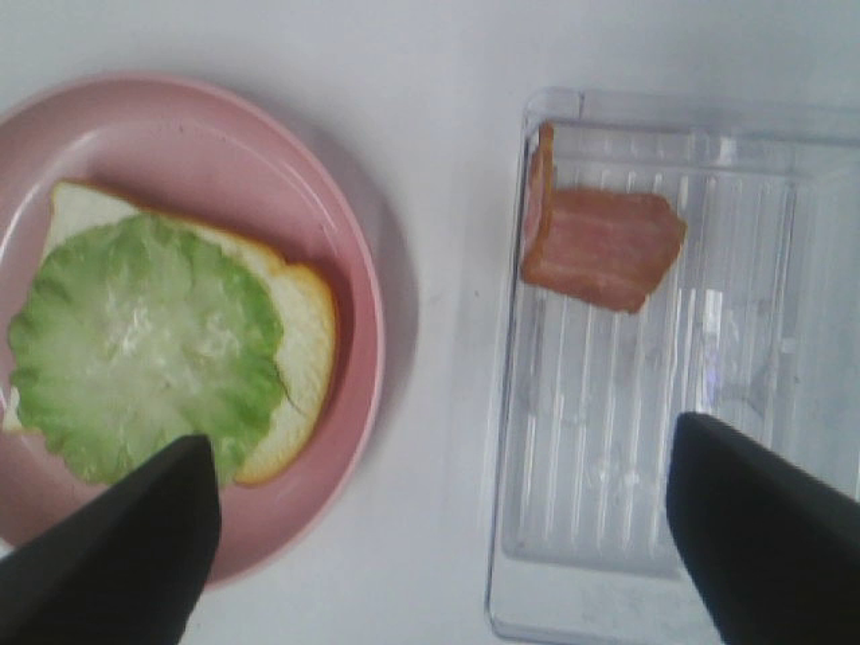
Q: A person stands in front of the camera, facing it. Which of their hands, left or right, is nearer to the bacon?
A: Left
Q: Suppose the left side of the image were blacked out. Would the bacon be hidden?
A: No
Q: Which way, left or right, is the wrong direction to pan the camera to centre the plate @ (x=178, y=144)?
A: Right
